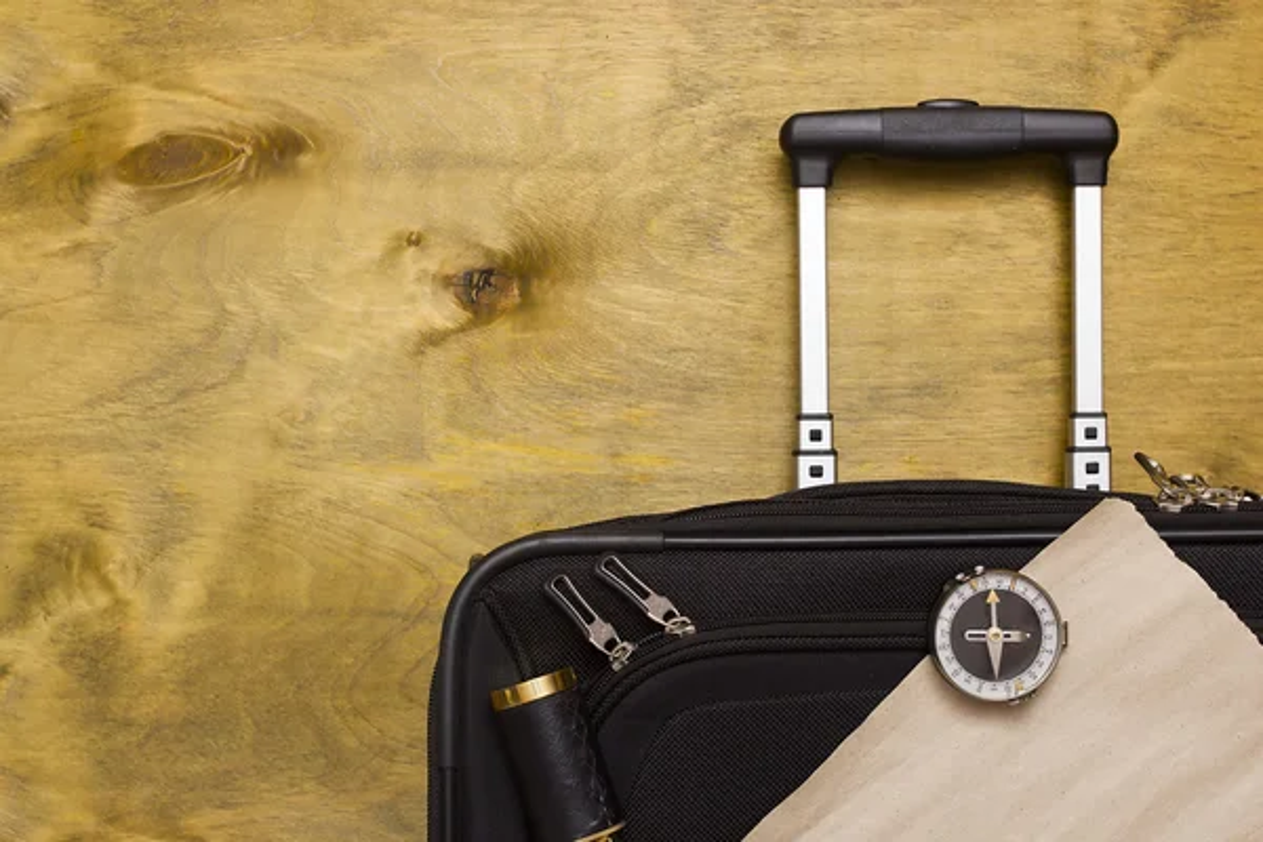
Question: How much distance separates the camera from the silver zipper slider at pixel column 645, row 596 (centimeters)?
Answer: It's 70.9 cm away.

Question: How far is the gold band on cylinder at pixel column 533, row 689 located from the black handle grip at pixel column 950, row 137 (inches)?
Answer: Approximately 12.0 in.

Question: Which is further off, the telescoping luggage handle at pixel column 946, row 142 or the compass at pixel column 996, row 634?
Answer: The telescoping luggage handle lies farther out.

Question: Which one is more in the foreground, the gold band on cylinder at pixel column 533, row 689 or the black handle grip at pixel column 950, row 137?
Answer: Pretty sure it's the gold band on cylinder.

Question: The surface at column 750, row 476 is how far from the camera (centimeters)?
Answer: The depth is 86.0 cm.

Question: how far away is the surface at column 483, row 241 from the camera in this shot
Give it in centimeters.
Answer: Depth: 86.2 cm.

